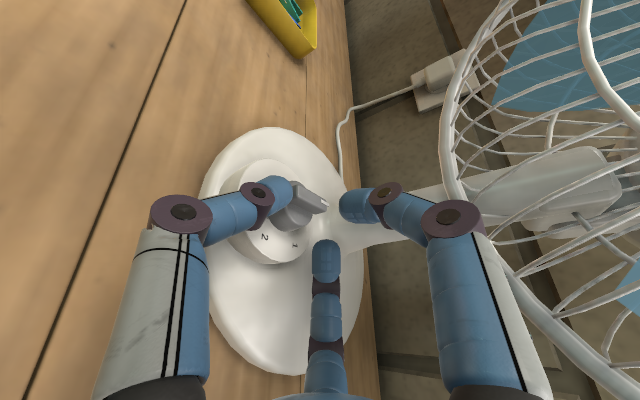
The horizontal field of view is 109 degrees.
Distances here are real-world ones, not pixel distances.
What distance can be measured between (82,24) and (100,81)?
3.0 centimetres

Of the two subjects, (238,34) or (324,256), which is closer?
(324,256)

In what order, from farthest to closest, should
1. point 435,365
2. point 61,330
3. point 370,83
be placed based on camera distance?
point 370,83 > point 435,365 > point 61,330

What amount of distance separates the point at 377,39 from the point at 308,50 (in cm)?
29.8

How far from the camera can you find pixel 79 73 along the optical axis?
0.113 metres

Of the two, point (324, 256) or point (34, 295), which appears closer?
point (34, 295)

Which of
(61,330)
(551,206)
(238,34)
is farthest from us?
(238,34)

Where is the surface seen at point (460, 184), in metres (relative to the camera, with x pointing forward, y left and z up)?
(0.120, -0.073, 0.008)

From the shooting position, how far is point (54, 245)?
9.3cm

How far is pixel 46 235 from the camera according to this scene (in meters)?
0.091

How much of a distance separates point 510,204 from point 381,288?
0.229 m

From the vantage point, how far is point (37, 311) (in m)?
0.085

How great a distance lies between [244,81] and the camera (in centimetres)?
21.0

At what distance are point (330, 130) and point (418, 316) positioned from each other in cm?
27.0

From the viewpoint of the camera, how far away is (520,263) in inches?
9.68

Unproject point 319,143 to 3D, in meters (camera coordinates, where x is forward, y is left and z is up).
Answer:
(0.299, 0.001, 0.073)

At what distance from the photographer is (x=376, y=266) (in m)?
0.335

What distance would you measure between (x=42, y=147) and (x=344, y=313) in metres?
0.216

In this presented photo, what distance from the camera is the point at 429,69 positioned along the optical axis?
1.159 ft

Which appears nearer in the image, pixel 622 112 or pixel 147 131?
pixel 622 112

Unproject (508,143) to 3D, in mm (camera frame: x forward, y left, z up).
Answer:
(290, -235, 71)

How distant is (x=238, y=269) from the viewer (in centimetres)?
13.7

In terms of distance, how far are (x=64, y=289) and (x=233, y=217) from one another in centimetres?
7.5
